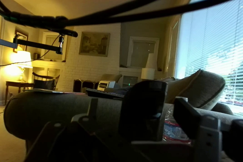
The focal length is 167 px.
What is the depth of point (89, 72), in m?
4.073
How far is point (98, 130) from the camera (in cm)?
9.9
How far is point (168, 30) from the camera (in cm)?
377.0
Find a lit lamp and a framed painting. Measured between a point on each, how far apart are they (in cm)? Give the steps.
Lit lamp: at (24, 59), depth ≈ 427.6 cm
Framed painting: at (94, 43), depth ≈ 401.6 cm
Gap in the image plane ≈ 186.1 cm
Depth gap = 427.6 − 401.6 = 26.0 cm
Straight-line distance = √(gap in the image plane² + depth gap²) = √(186.1² + 26.0²) = 187.9 cm
